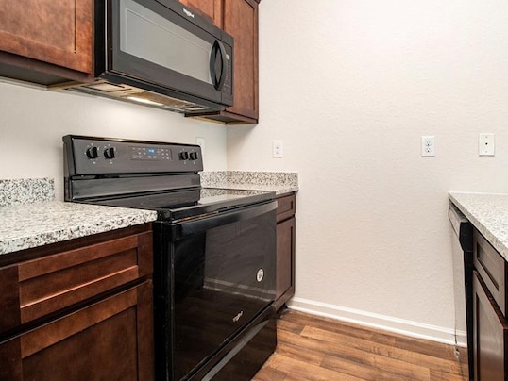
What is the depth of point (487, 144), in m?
1.689
